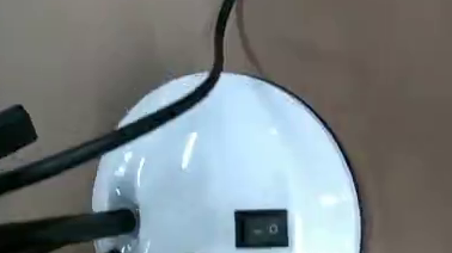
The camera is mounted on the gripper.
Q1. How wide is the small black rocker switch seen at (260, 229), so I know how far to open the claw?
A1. 16 millimetres

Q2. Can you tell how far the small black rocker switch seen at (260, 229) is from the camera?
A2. 199 millimetres

